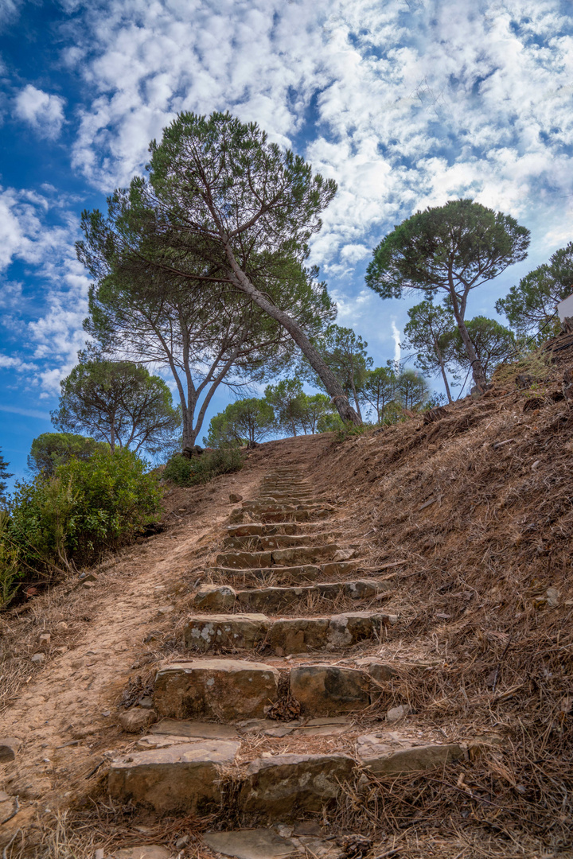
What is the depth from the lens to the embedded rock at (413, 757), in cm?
139.9
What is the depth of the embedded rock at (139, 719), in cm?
182.1
